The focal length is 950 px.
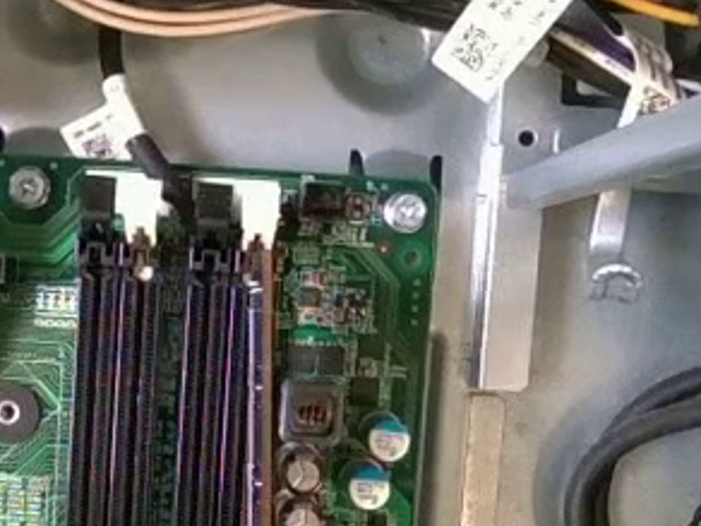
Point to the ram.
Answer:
(258, 469)

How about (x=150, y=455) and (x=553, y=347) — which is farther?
(x=553, y=347)

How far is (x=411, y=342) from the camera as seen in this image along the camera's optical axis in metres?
0.189

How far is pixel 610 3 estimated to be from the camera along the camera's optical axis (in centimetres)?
16.8

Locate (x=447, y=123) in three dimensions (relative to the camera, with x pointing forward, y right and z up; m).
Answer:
(0.202, 0.019, 0.028)

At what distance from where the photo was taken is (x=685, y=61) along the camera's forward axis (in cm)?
17.8

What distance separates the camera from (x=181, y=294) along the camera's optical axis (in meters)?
0.178

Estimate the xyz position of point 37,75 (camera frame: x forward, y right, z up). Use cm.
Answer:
(18.8, -6.3, 3.8)

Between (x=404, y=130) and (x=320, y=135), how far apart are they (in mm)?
17

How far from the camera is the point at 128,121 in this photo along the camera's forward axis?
0.178 metres

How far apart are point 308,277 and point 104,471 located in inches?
2.13

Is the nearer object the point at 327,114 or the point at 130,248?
the point at 130,248

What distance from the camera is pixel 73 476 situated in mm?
172

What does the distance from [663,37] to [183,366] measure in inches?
4.03

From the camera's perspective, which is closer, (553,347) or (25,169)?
(25,169)

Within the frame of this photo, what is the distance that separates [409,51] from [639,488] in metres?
0.105

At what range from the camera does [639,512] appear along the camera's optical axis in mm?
211

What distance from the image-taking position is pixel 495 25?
0.545 feet
